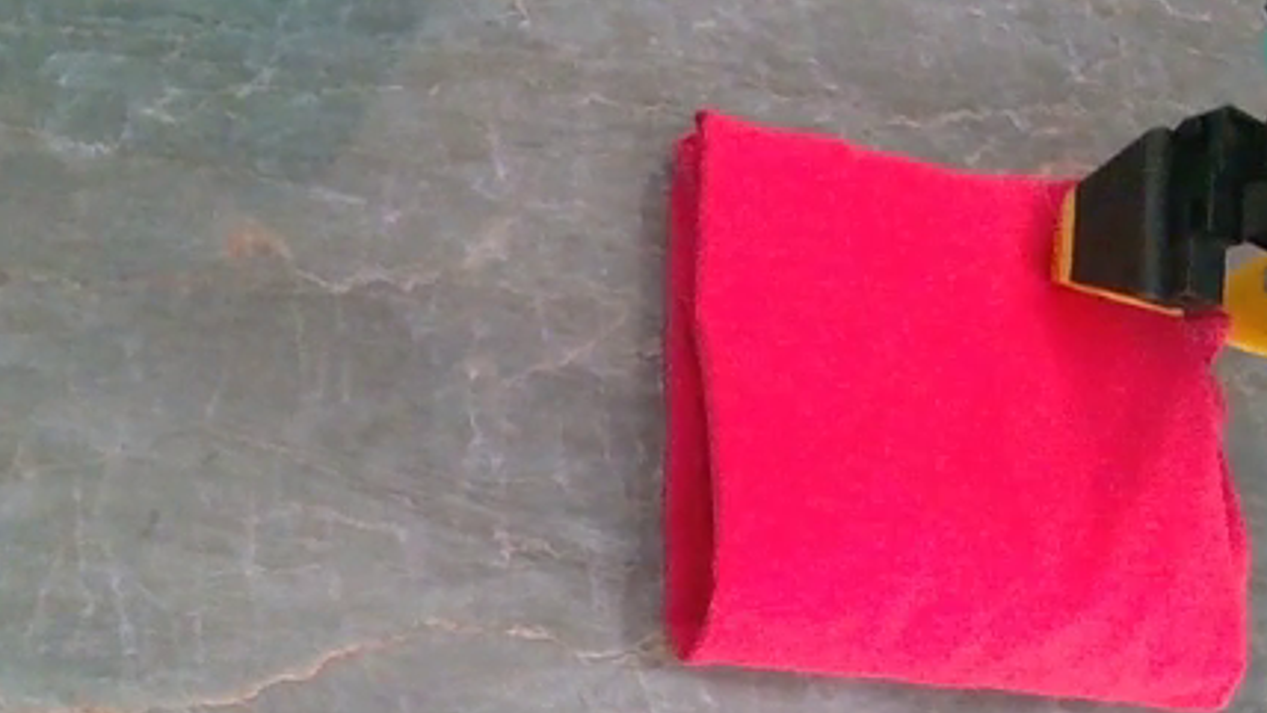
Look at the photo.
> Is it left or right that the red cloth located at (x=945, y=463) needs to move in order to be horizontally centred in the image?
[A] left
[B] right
A
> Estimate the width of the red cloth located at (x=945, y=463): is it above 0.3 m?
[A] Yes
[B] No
B
